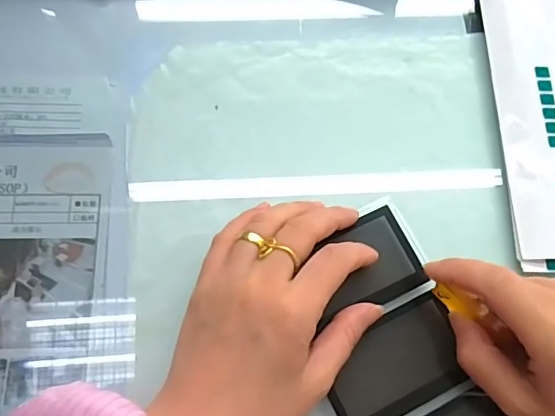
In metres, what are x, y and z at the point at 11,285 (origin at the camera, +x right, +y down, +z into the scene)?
(-0.152, 0.045, 0.283)

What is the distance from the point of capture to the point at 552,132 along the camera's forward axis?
31.2cm

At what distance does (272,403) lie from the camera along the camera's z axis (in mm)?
223

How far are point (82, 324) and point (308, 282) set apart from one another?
0.133 meters

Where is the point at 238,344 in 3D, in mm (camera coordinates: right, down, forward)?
(-18, 63, 224)

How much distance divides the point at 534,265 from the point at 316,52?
0.195m

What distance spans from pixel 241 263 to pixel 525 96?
217 mm

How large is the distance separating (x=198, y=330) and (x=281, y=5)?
0.783 ft

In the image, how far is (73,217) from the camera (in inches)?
11.68

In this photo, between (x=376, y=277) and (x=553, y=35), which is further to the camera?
(x=553, y=35)

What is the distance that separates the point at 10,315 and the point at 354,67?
262mm

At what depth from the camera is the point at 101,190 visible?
0.305 meters

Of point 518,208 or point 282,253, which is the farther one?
point 518,208

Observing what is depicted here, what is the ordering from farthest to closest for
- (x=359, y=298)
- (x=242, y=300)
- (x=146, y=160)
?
1. (x=146, y=160)
2. (x=359, y=298)
3. (x=242, y=300)

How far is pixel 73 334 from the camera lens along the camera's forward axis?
0.272 meters

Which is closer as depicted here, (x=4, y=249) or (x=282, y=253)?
(x=282, y=253)

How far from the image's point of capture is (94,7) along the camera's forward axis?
1.125 feet

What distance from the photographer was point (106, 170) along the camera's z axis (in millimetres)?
309

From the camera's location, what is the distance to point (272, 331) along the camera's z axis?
8.66 inches

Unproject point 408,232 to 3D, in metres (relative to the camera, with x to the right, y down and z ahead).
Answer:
(0.079, 0.015, 0.296)

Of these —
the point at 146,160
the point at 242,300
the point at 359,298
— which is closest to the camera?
the point at 242,300

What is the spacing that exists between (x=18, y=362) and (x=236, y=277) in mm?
136

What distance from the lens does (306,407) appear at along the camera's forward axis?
0.762ft
